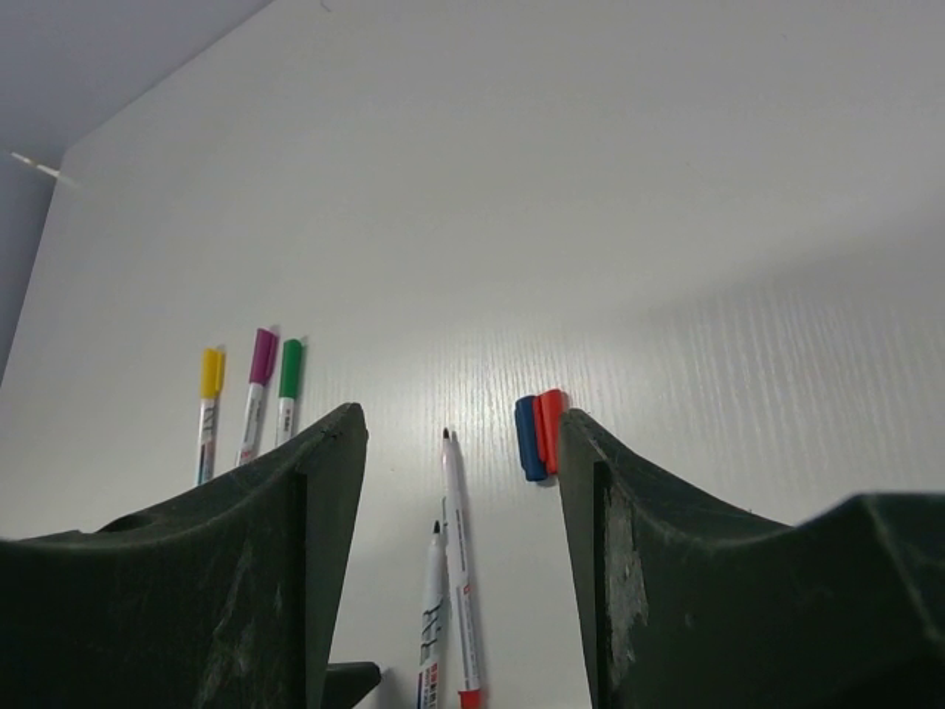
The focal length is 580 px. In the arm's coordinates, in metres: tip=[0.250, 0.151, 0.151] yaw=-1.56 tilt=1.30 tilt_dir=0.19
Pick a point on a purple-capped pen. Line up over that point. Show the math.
Purple-capped pen: pixel (267, 340)
Going straight down, the gripper lands at: (644, 483)
Error right in the picture ≈ -0.260 m
Error up in the picture ≈ 0.119 m
Picture right, in the arm's axes = (cos(yaw), sin(yaw)) = (cos(-1.56), sin(-1.56)) = (0.011, -1.000)
Picture up, in the arm's axes = (-sin(yaw), cos(yaw)) = (1.000, 0.011)
Move = error right × picture right + error up × picture up = -0.260 × (0.011, -1.000) + 0.119 × (1.000, 0.011) = (0.116, 0.261) m
Target = tip + move = (0.250, 0.151) + (0.116, 0.261) = (0.366, 0.412) m
Length of the move = √(0.116² + 0.261²) = 0.286 m
Lined up to begin with (within 0.02 m)? 0.286 ≥ 0.02, so no
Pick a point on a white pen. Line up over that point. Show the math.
White pen: pixel (458, 545)
Going straight down, the gripper lands at: (644, 483)
Error right in the picture ≈ -0.094 m
Error up in the picture ≈ -0.025 m
Picture right, in the arm's axes = (cos(yaw), sin(yaw)) = (cos(-1.56), sin(-1.56)) = (0.011, -1.000)
Picture up, in the arm's axes = (-sin(yaw), cos(yaw)) = (1.000, 0.011)
Move = error right × picture right + error up × picture up = -0.094 × (0.011, -1.000) + (-0.025) × (1.000, 0.011) = (-0.026, 0.094) m
Target = tip + move = (0.250, 0.151) + (-0.026, 0.094) = (0.224, 0.245) m
Length of the move = √((-0.026)² + 0.094²) = 0.098 m
Lined up to begin with (within 0.02 m)? 0.098 ≥ 0.02, so no
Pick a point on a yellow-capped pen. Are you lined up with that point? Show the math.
Yellow-capped pen: pixel (214, 358)
Going straight down, the gripper lands at: (644, 483)
Error right in the picture ≈ -0.321 m
Error up in the picture ≈ 0.116 m
Picture right, in the arm's axes = (cos(yaw), sin(yaw)) = (cos(-1.56), sin(-1.56)) = (0.011, -1.000)
Picture up, in the arm's axes = (-sin(yaw), cos(yaw)) = (1.000, 0.011)
Move = error right × picture right + error up × picture up = -0.321 × (0.011, -1.000) + 0.116 × (1.000, 0.011) = (0.112, 0.322) m
Target = tip + move = (0.250, 0.151) + (0.112, 0.322) = (0.362, 0.473) m
Length of the move = √(0.112² + 0.322²) = 0.341 m
Lined up (within 0.02 m)? 0.341 ≥ 0.02, so no
